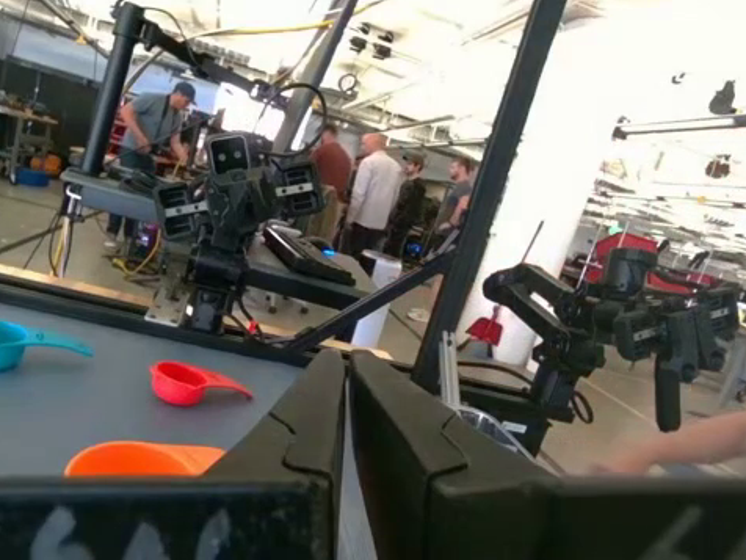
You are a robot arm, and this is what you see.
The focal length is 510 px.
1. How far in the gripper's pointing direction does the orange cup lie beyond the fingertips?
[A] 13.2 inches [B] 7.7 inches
[B]
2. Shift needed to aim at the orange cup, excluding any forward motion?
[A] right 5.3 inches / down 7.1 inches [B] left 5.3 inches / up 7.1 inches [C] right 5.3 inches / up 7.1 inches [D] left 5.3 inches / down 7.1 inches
[D]
